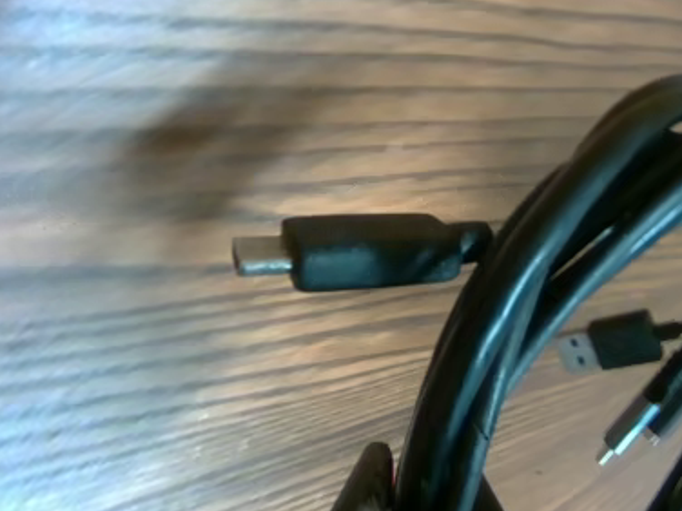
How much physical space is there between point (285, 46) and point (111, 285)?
0.062 meters

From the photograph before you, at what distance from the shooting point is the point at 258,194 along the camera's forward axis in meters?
0.138

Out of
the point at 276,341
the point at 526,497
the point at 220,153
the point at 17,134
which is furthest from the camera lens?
the point at 526,497

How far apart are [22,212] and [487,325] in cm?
8.9

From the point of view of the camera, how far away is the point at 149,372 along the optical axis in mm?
139

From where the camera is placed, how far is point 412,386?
190mm

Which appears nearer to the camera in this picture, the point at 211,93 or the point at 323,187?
the point at 211,93

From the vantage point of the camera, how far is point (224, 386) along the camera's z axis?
15.1 cm

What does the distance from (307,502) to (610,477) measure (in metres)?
0.216

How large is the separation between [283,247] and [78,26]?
5.6cm

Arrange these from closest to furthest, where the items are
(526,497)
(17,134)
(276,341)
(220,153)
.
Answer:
1. (17,134)
2. (220,153)
3. (276,341)
4. (526,497)

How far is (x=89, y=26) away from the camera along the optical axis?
0.362 feet

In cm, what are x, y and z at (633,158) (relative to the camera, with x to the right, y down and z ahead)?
(3.9, -1.3, 7.3)

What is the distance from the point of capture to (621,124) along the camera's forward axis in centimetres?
7.3

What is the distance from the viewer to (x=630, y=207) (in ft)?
0.240

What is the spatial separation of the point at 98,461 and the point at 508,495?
181 millimetres

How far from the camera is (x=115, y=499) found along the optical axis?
0.145 meters

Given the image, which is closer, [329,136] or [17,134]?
[17,134]

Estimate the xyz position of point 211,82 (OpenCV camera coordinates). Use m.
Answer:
(-0.025, -0.035, 0.124)

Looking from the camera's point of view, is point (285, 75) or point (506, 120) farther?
point (506, 120)

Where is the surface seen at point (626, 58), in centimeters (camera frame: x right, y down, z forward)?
(9.9, -6.9, 19.4)

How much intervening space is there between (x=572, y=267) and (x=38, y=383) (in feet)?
0.351

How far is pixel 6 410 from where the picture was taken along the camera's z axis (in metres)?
0.125
